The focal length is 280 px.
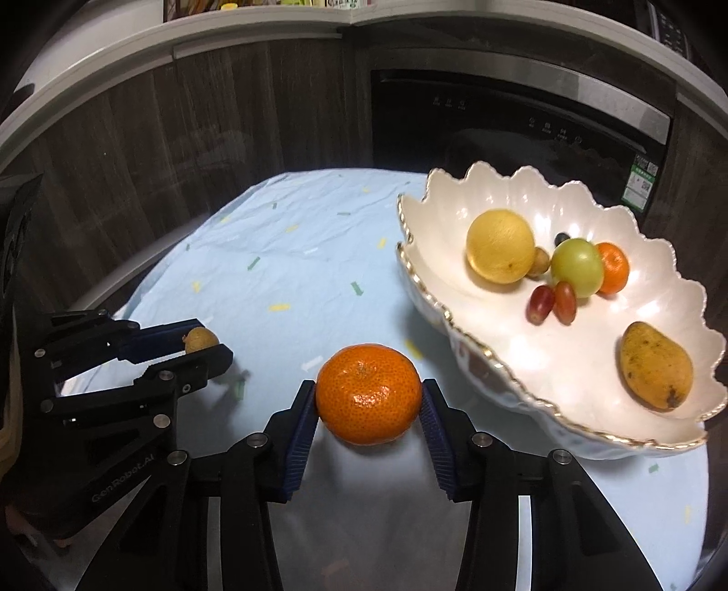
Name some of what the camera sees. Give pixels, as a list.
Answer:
- white countertop [255, 33]

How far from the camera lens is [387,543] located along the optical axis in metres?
0.098

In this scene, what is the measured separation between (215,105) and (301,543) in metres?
0.572

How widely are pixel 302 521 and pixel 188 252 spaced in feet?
0.878

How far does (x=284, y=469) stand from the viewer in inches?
2.61

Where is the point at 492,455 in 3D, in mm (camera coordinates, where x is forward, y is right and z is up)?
(66, 35, -40)

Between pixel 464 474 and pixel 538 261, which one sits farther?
pixel 538 261

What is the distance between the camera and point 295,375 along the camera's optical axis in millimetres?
165

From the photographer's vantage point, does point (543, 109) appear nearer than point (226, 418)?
No

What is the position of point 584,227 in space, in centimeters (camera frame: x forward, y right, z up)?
(22.2, 23.0, 9.1)

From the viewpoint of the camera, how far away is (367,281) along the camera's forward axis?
0.219 meters

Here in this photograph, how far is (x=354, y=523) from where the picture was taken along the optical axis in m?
0.106

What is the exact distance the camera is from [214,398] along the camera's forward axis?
0.151 metres

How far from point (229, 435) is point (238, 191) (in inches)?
19.31

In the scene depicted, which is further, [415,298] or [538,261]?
[538,261]

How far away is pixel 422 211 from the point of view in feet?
0.617

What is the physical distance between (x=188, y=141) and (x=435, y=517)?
56.7 centimetres

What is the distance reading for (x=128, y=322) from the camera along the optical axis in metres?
0.116
